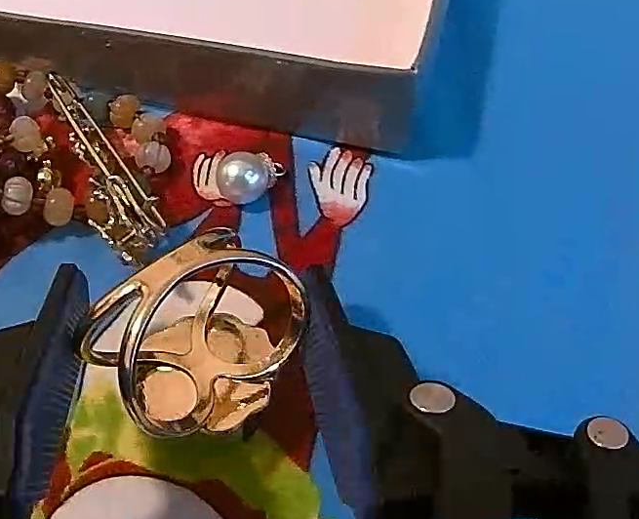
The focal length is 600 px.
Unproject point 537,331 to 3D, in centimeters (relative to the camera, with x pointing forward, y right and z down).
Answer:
(14.2, 5.4, 1.9)

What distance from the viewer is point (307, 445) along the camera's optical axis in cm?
13.0

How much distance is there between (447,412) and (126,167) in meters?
0.11

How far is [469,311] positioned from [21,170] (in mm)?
124

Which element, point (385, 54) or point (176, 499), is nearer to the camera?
point (176, 499)

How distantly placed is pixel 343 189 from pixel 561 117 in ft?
0.24

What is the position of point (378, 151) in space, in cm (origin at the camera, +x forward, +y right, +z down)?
(16.8, 1.7, -3.0)

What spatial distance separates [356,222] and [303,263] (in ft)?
0.06

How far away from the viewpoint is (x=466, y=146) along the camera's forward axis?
16.9 centimetres

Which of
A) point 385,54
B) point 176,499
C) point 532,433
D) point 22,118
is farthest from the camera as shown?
point 385,54

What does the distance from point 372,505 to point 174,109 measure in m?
0.14

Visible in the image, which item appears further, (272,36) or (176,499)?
(272,36)

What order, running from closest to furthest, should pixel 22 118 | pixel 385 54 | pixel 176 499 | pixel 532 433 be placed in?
pixel 532 433 < pixel 176 499 < pixel 22 118 < pixel 385 54

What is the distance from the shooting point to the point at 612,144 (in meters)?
0.17

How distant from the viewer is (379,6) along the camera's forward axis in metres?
0.20

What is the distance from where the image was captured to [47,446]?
0.263ft

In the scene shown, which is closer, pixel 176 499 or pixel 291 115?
pixel 176 499

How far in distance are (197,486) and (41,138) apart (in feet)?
0.34

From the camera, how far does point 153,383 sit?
10.7 centimetres

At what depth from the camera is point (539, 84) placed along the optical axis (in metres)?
0.18

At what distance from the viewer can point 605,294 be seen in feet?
0.48

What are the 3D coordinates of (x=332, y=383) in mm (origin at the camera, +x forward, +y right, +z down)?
(96, 3, 20)

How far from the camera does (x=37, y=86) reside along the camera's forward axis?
165mm
